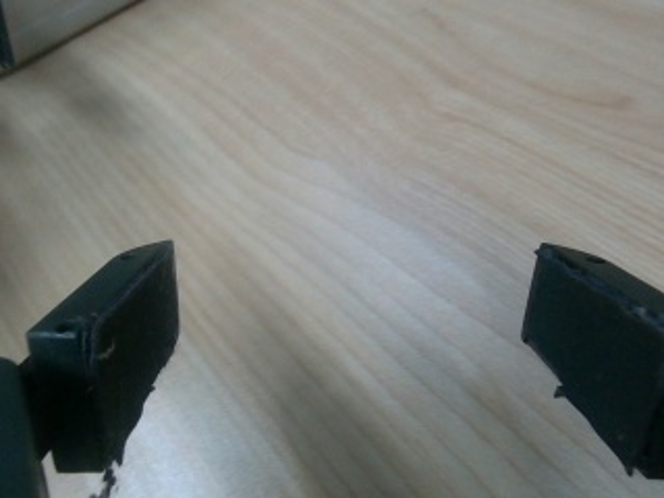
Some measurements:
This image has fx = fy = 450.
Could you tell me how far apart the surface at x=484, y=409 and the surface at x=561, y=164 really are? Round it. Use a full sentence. The actual distance between the surface at x=484, y=409 and the surface at x=561, y=164 is close to 4 inches.
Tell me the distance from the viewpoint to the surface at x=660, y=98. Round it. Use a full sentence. The surface at x=660, y=98 lies at roughly 7 inches from the camera.
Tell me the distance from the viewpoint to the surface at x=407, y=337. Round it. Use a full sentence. From the lens, the surface at x=407, y=337 is about 5 inches away.
